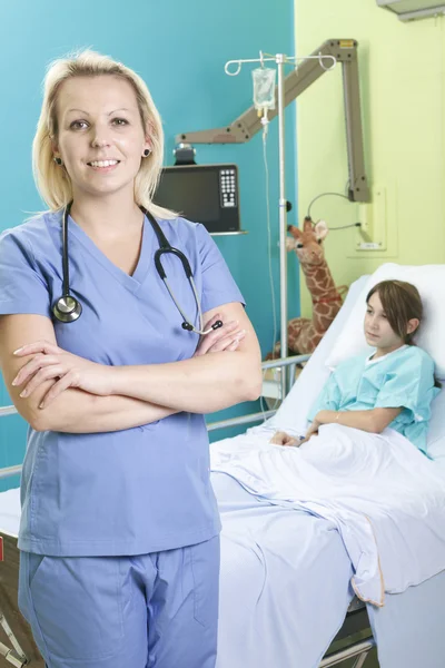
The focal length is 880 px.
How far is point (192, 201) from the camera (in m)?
3.48
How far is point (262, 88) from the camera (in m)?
3.55
